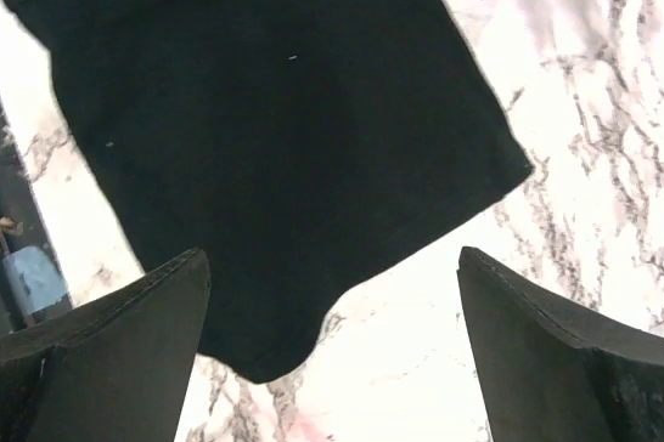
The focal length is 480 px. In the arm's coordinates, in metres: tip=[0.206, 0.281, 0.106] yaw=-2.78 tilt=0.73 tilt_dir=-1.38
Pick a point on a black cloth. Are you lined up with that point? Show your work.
Black cloth: at (280, 107)
Where the gripper would land if lowered straight down: (313, 208)
Error right in the image ~ -0.014 m
Error up in the image ~ 0.049 m
Image right, in the arm's axes = (cos(yaw), sin(yaw)) = (cos(-2.78), sin(-2.78)) = (-0.935, -0.354)
Image up, in the arm's axes = (-sin(yaw), cos(yaw)) = (0.354, -0.935)
Move = error right * image right + error up * image up = -0.014 * (-0.935, -0.354) + 0.049 * (0.354, -0.935) = (0.030, -0.041) m
Goal = tip + move = (0.206, 0.281) + (0.030, -0.041) = (0.236, 0.240) m
Distance to move = sqrt(0.030**2 + (-0.041)**2) = 0.051 m
Lined up (within 0.02 m)? 0.051 >= 0.02, so no
